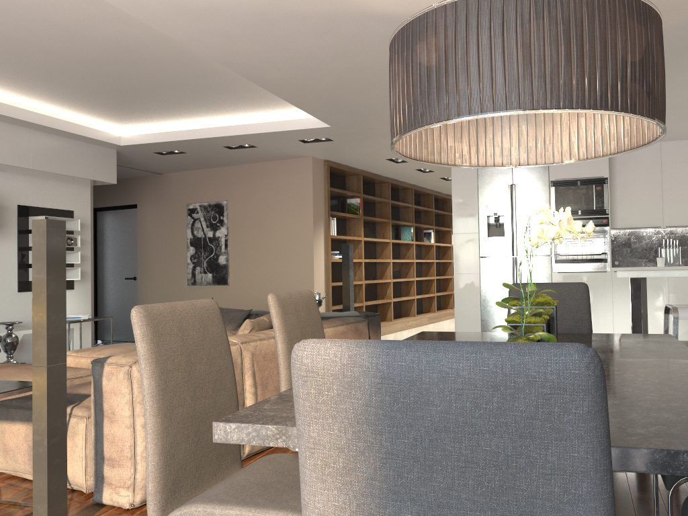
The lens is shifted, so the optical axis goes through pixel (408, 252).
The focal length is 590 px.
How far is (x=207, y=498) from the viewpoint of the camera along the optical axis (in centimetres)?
146

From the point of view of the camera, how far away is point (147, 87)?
17.2 feet

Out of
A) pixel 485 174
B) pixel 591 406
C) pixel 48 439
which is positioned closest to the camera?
pixel 591 406

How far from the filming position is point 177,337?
1.62m

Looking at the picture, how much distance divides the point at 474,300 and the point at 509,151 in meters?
5.60

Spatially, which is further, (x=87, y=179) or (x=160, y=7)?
(x=87, y=179)

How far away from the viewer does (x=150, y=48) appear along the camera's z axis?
432 centimetres

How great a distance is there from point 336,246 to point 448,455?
26.0 ft

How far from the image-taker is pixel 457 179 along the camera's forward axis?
7512mm

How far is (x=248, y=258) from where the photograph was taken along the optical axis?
801 centimetres

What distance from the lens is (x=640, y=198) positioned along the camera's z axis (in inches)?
281

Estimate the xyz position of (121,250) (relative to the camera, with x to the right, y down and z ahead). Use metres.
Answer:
(-4.45, -0.02, 9.14)

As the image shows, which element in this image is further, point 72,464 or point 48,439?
point 72,464

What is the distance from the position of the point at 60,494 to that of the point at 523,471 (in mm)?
2390

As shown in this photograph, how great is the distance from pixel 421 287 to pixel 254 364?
26.3 ft

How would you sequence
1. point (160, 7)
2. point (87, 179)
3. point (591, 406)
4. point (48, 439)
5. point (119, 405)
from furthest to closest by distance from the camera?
point (87, 179)
point (160, 7)
point (119, 405)
point (48, 439)
point (591, 406)

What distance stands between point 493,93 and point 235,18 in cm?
250

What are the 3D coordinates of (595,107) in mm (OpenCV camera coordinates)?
(444, -345, 1407)

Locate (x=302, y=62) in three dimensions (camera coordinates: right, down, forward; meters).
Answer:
(-0.75, -1.33, 4.13)

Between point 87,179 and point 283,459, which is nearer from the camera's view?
point 283,459

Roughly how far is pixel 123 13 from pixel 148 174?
540cm

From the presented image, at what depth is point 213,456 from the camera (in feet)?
5.56

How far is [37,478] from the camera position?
2.32m
